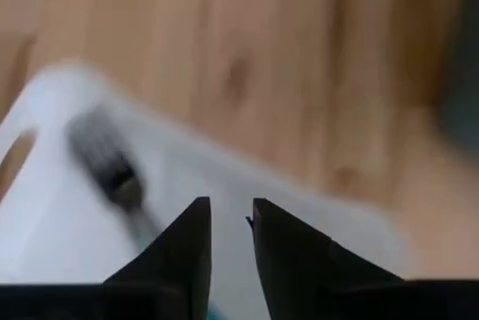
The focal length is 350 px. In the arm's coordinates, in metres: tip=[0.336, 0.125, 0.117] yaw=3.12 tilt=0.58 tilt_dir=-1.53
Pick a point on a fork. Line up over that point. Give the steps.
Fork: pixel (106, 172)
Where the gripper would land: (226, 218)
Error right in the image ~ -0.079 m
Error up in the image ~ 0.028 m
Image right, in the arm's axes = (cos(yaw), sin(yaw)) = (cos(3.12), sin(3.12)) = (-1.000, 0.022)
Image up, in the arm's axes = (-sin(yaw), cos(yaw)) = (-0.022, -1.000)
Move = error right * image right + error up * image up = -0.079 * (-1.000, 0.022) + 0.028 * (-0.022, -1.000) = (0.078, -0.030) m
Goal = tip + move = (0.336, 0.125) + (0.078, -0.030) = (0.414, 0.095) m
Length of the move = sqrt(0.078**2 + (-0.030)**2) = 0.084 m
Lined up to begin with (within 0.02 m)? 0.084 >= 0.02, so no
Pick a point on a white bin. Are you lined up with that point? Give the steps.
White bin: pixel (16, 224)
Where the gripper would land: (226, 218)
Error right in the image ~ -0.140 m
Error up in the image ~ -0.005 m
Image right, in the arm's axes = (cos(yaw), sin(yaw)) = (cos(3.12), sin(3.12)) = (-1.000, 0.022)
Image up, in the arm's axes = (-sin(yaw), cos(yaw)) = (-0.022, -1.000)
Move = error right * image right + error up * image up = -0.140 * (-1.000, 0.022) + (-0.005) * (-0.022, -1.000) = (0.140, 0.002) m
Goal = tip + move = (0.336, 0.125) + (0.140, 0.002) = (0.476, 0.127) m
Length of the move = sqrt(0.140**2 + 0.002**2) = 0.140 m
Lined up (within 0.02 m)? 0.140 >= 0.02, so no
